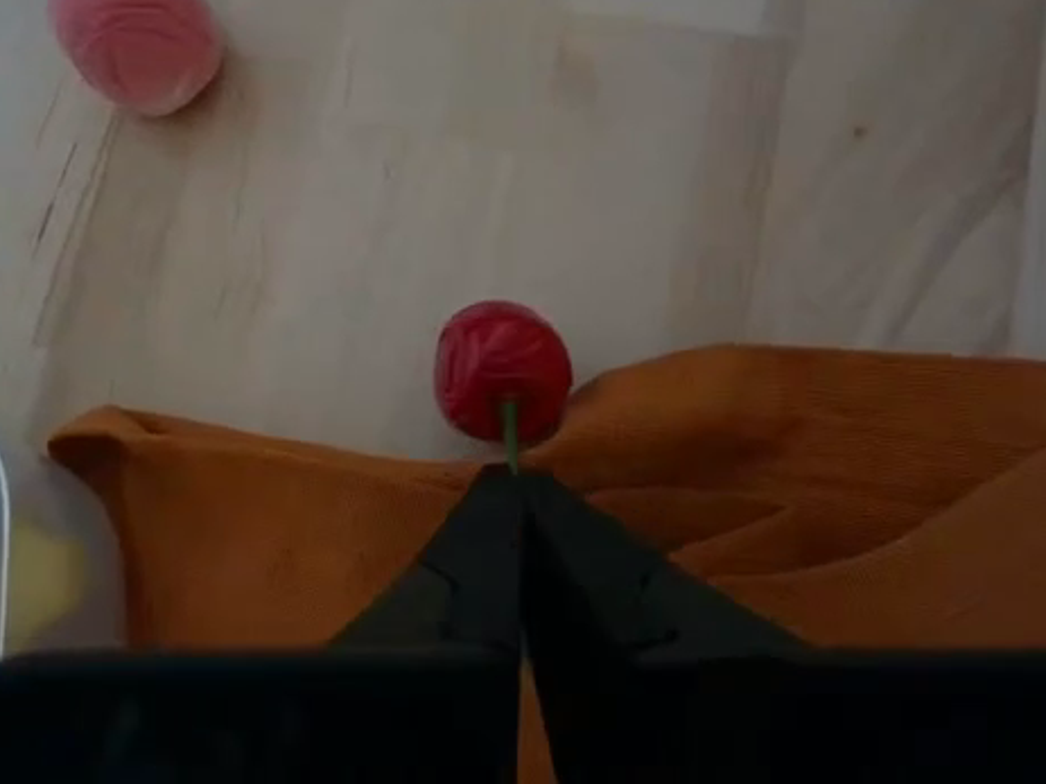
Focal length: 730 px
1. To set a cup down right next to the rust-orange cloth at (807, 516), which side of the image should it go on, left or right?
right
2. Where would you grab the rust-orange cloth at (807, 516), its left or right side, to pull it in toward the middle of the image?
left
